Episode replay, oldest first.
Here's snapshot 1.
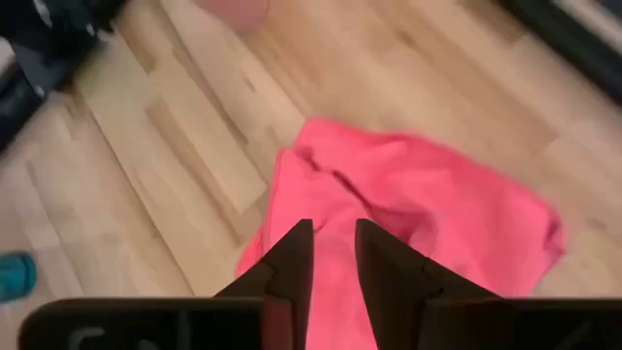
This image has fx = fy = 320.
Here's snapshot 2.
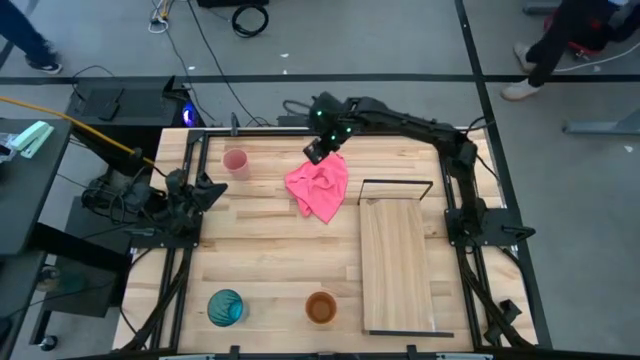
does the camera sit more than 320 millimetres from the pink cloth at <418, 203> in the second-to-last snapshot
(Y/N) N.
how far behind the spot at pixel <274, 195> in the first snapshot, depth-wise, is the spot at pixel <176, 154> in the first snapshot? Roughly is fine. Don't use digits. Seventy-eight millimetres.
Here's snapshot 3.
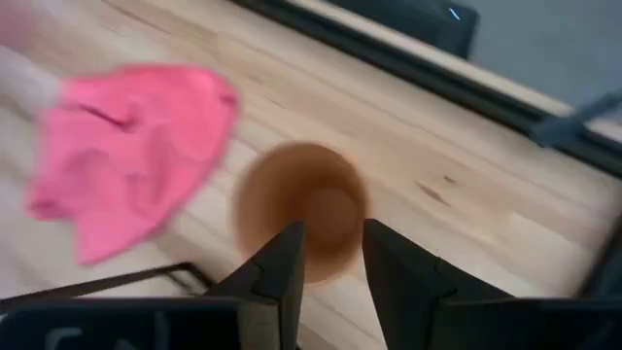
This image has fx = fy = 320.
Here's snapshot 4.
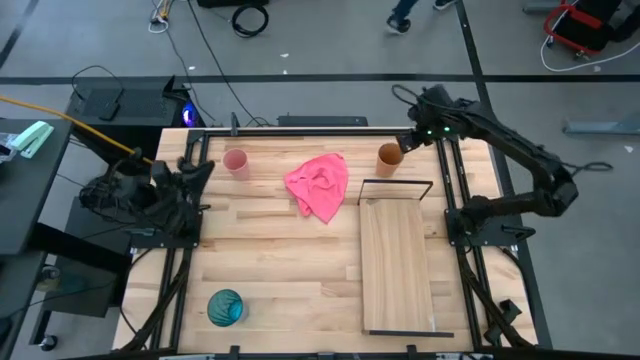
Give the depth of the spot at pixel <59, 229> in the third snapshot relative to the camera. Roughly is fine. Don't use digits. Three hundred seventy-two millimetres.
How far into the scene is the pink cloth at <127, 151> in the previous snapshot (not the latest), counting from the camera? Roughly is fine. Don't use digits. Three hundred thirty-three millimetres.
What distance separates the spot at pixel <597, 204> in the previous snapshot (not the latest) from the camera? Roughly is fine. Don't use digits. Two hundred sixty-three millimetres.
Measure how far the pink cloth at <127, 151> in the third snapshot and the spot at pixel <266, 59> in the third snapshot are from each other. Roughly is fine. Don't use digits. One hundred seventy-nine millimetres.
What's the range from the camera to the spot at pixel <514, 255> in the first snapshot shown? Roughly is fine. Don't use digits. Two hundred twenty-nine millimetres.
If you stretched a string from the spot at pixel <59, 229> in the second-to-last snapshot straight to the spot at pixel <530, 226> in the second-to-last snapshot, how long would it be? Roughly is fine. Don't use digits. Five hundred millimetres.
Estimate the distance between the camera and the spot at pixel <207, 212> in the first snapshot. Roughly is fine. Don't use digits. Three hundred thirty-five millimetres.
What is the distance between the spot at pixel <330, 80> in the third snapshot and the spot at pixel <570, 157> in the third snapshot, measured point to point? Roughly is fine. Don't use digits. Two hundred twenty-nine millimetres.
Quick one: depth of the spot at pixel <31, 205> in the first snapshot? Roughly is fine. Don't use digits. Four hundred twenty-five millimetres.
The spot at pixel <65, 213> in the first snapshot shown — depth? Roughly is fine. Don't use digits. Four hundred three millimetres.
